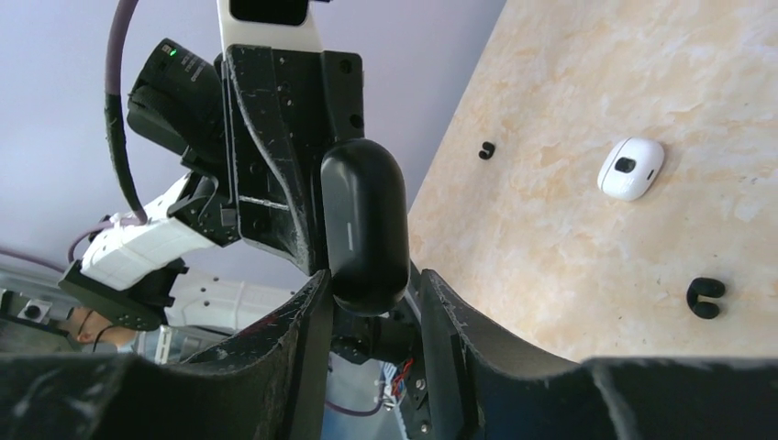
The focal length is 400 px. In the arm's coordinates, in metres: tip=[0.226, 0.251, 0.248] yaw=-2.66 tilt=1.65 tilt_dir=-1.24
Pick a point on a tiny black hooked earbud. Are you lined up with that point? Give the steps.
Tiny black hooked earbud: pixel (705, 288)
Where the gripper would land, going straight down: (746, 412)
Error right in the picture ≈ 0.027 m (as if seen from straight overhead; perspective puts the point's pixel left of the landing spot)
Error up in the picture ≈ 0.065 m
Picture right, in the arm's axes = (cos(yaw), sin(yaw)) = (cos(-2.66), sin(-2.66)) = (-0.886, -0.463)
Picture up, in the arm's axes = (-sin(yaw), cos(yaw)) = (0.463, -0.886)
Move = error right * picture right + error up * picture up = 0.027 * (-0.886, -0.463) + 0.065 * (0.463, -0.886) = (0.006, -0.070) m
New position = tip + move = (0.226, 0.251) + (0.006, -0.070) = (0.232, 0.181) m
Length of the move = sqrt(0.006^2 + (-0.070)^2) = 0.070 m
Lined up (within 0.02 m)? 0.070 >= 0.02, so no
